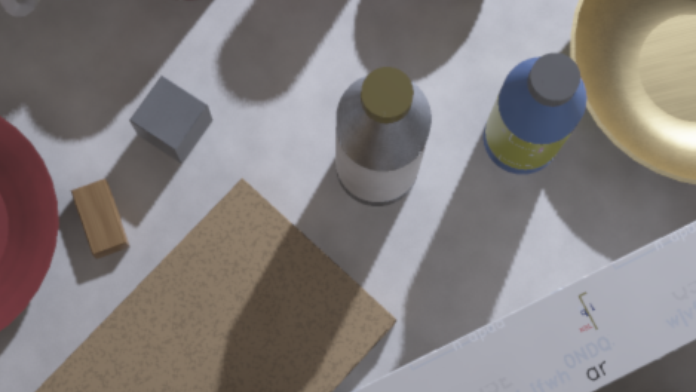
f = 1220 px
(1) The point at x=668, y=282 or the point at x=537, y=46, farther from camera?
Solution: the point at x=537, y=46
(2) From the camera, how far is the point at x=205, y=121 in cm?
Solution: approx. 84.9 cm
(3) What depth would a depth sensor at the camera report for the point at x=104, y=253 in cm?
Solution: approx. 83.5 cm
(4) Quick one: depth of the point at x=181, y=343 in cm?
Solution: approx. 81.0 cm
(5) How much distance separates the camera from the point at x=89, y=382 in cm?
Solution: approx. 80.4 cm
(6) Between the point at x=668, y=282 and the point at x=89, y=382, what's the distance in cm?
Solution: approx. 38.6 cm
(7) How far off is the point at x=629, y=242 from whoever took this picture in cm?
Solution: approx. 85.1 cm
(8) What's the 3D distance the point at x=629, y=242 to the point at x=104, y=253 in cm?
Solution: approx. 36.4 cm
